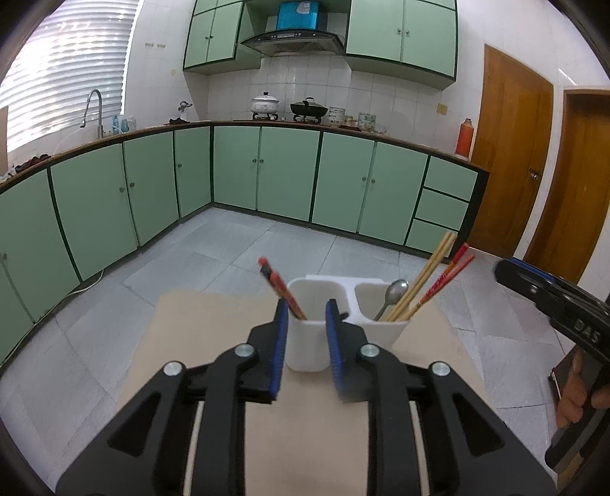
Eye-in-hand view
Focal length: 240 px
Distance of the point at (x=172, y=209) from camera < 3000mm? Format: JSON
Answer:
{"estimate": true}
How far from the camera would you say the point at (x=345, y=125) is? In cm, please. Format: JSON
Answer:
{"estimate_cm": 150.6}
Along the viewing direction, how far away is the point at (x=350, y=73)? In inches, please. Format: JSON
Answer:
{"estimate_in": 62.7}
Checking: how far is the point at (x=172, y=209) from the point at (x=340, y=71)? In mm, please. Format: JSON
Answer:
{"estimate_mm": 1820}
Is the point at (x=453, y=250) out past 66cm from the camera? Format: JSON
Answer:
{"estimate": true}
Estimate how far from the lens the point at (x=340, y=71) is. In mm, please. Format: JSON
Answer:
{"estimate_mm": 1611}
